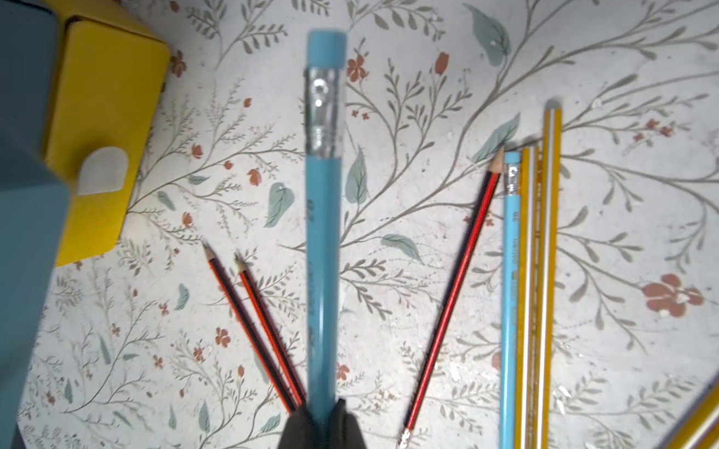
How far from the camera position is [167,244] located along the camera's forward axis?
0.979ft

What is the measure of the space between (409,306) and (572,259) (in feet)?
0.287

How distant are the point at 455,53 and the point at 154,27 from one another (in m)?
0.223

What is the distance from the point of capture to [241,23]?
235 mm

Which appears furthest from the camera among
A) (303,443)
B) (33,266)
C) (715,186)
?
(715,186)

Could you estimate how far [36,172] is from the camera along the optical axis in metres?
0.099

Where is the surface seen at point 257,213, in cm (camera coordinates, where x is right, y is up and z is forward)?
(-7.3, 0.7, 25.6)

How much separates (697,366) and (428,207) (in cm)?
13.3

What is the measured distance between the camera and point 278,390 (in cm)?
26.7

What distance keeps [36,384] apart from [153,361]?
0.257 m

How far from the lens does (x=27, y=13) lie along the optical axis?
0.583 feet

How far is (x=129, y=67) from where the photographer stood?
0.234 meters

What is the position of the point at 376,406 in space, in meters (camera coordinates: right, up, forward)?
(0.010, -0.112, 0.245)

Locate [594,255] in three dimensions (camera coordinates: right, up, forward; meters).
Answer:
(0.110, -0.014, 0.185)

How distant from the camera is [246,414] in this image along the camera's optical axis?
29.6 cm

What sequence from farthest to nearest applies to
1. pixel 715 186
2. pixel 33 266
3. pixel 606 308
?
pixel 606 308 → pixel 715 186 → pixel 33 266

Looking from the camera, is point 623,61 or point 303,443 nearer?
point 303,443

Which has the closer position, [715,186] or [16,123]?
[715,186]

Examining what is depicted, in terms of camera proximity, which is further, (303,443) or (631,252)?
(631,252)

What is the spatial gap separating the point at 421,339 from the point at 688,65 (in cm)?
16.9

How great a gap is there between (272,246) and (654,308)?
0.210 meters

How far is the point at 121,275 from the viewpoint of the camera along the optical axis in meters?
0.332

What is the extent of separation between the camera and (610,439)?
7.68 inches
